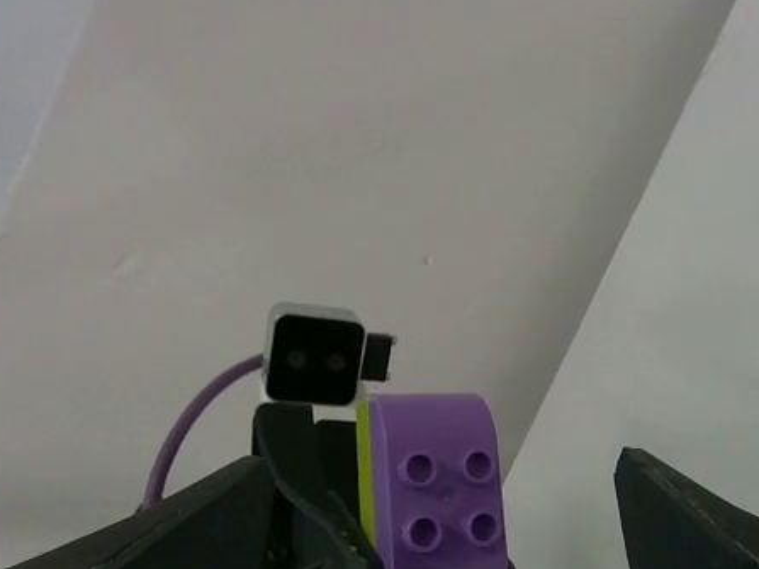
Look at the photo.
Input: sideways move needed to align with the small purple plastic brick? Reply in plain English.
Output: From here, 0.1 cm to the left.
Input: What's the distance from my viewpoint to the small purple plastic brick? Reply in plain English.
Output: Estimated at 17.3 cm.
